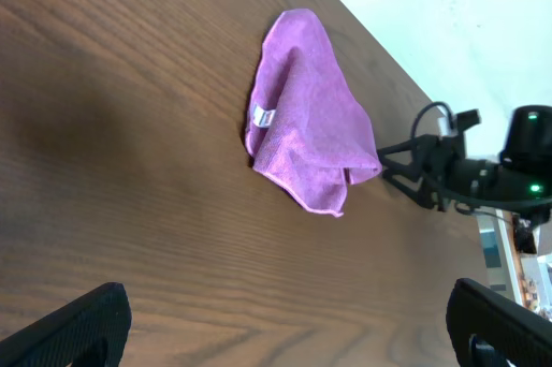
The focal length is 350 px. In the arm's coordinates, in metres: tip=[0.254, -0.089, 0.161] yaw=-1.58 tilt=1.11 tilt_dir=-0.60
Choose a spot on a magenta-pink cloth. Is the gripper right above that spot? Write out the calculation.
Magenta-pink cloth: at (314, 151)
Spot straight below the gripper: (59, 304)
Error right in the picture ≈ 0.198 m
Error up in the picture ≈ 0.159 m
Picture right, in the arm's axes = (cos(yaw), sin(yaw)) = (cos(-1.58), sin(-1.58)) = (-0.009, -1.000)
Picture up, in the arm's axes = (-sin(yaw), cos(yaw)) = (1.000, -0.009)
Move = error right · picture right + error up · picture up = 0.198 · (-0.009, -1.000) + 0.159 · (1.000, -0.009) = (0.157, -0.199) m
Goal = tip + move = (0.254, -0.089) + (0.157, -0.199) = (0.411, -0.288) m
Distance to move = √(0.157² + (-0.199)²) = 0.253 m
Lined up (within 0.02 m)? 0.253 ≥ 0.02, so no
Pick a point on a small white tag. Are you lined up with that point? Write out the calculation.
Small white tag: at (263, 116)
Spot straight below the gripper: (59, 304)
Error right in the picture ≈ 0.146 m
Error up in the picture ≈ 0.188 m
Picture right, in the arm's axes = (cos(yaw), sin(yaw)) = (cos(-1.58), sin(-1.58)) = (-0.009, -1.000)
Picture up, in the arm's axes = (-sin(yaw), cos(yaw)) = (1.000, -0.009)
Move = error right · picture right + error up · picture up = 0.146 · (-0.009, -1.000) + 0.188 · (1.000, -0.009) = (0.187, -0.148) m
Goal = tip + move = (0.254, -0.089) + (0.187, -0.148) = (0.441, -0.237) m
Distance to move = √(0.187² + (-0.148)²) = 0.238 m
Lined up (within 0.02 m)? 0.238 ≥ 0.02, so no
